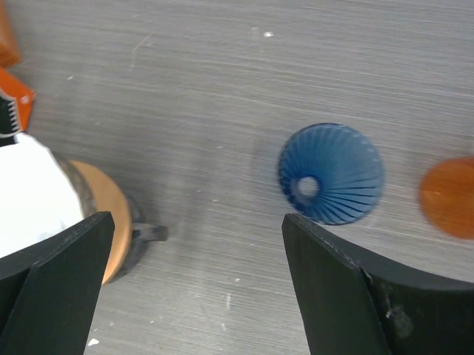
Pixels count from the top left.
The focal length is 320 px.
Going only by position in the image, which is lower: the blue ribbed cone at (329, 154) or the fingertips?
The fingertips

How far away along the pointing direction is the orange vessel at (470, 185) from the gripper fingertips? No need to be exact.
4 inches

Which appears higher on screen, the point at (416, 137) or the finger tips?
The point at (416, 137)

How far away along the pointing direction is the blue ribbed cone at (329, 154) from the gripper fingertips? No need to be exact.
5 inches

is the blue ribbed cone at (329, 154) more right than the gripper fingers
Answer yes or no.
Yes

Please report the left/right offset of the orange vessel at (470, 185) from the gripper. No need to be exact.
Right by 10 inches

